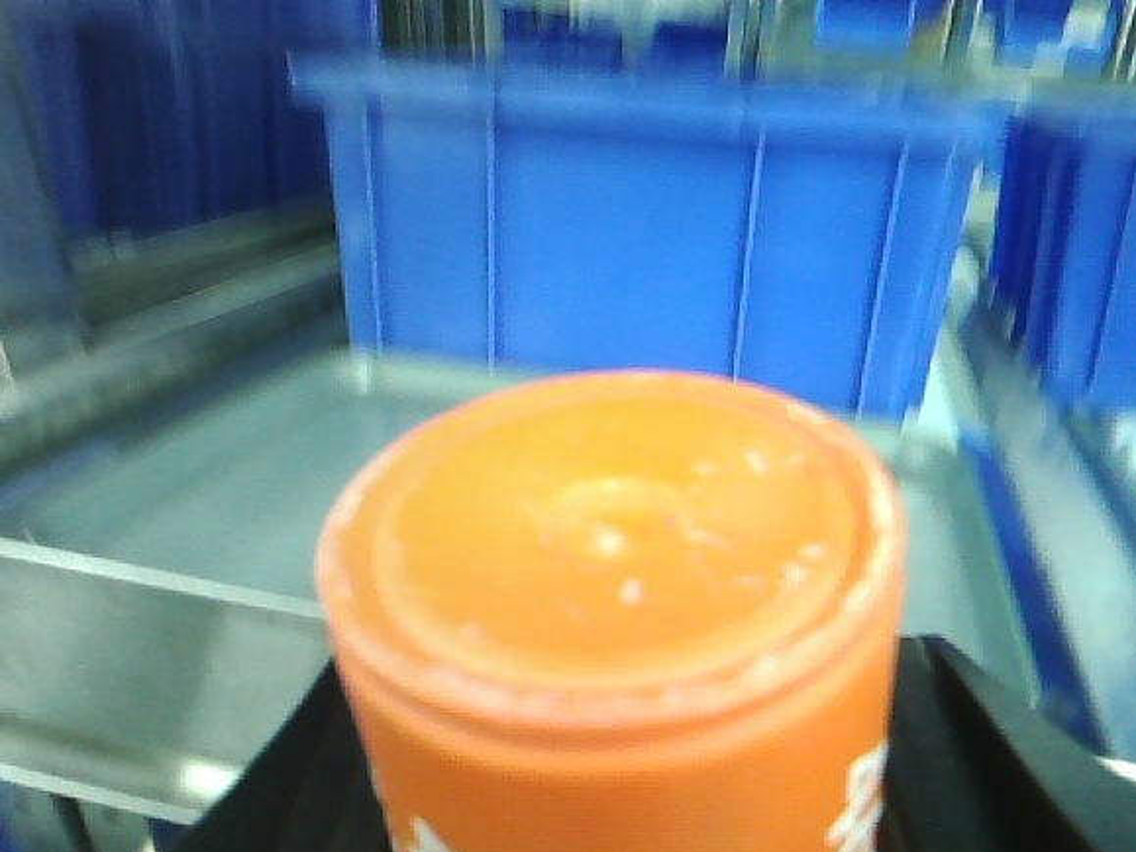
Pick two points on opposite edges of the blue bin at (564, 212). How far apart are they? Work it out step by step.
Physical size ≈ 31.8 cm
Opposite edges: (334, 182), (951, 264)
Size in pixels = √((951 - 334)² + (264 - 182)²) = 622 px
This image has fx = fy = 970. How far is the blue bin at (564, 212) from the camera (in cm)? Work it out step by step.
Distance from the camera = focal length × physical size / size in pixels = 970 × 31.8 / 622 = 49.6 cm
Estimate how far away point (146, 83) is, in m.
0.759
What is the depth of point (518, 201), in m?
0.505
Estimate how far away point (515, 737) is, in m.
0.063
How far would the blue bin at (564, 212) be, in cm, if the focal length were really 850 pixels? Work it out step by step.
Distance from the camera = focal length × physical size / size in pixels = 850 × 31.8 / 622 = 43.5 cm
